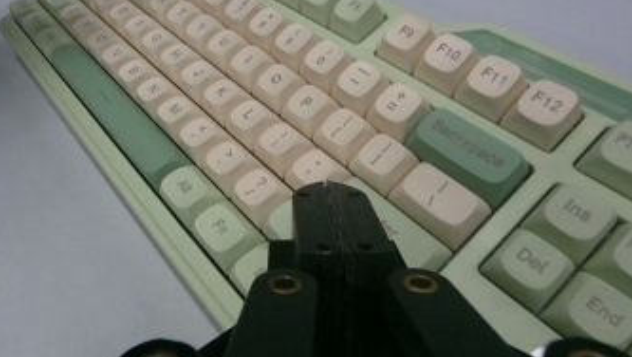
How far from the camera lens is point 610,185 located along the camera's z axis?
5.03 inches

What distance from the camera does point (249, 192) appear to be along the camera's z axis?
0.469 feet

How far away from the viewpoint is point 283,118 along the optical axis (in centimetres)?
16.6

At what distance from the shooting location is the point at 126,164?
0.167 m

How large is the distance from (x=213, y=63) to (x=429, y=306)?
0.159 metres

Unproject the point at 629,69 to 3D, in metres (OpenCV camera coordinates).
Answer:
(0.133, -0.047, 0.185)

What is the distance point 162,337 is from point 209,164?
0.067 metres

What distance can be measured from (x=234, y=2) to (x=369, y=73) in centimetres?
8.3

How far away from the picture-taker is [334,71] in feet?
0.536

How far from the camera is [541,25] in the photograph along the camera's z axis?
20.7cm

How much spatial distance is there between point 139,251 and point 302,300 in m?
0.130

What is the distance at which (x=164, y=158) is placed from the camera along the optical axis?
159mm

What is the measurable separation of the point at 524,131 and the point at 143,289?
151mm

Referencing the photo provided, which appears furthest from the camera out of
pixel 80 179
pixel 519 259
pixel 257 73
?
pixel 80 179

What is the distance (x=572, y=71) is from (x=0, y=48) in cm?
33.2

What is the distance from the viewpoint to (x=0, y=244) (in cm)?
18.2

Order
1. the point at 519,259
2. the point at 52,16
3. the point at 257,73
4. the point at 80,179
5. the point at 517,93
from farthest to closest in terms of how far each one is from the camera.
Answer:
1. the point at 52,16
2. the point at 80,179
3. the point at 257,73
4. the point at 517,93
5. the point at 519,259

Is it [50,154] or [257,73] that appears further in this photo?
[50,154]

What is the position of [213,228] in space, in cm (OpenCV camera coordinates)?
(-3.5, 1.7, 13.9)

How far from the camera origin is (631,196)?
12.5 centimetres

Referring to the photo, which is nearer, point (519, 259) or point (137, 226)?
point (519, 259)

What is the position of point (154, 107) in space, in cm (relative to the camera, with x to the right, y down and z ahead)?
(-7.0, -3.1, 17.5)

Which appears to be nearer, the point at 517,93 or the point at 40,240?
the point at 517,93
